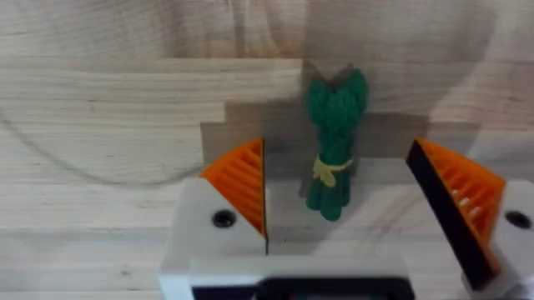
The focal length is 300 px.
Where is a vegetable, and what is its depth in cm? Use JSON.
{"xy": [334, 141], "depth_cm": 18.3}
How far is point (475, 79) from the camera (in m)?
0.18
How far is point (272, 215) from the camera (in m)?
0.23
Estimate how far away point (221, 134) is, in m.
0.20
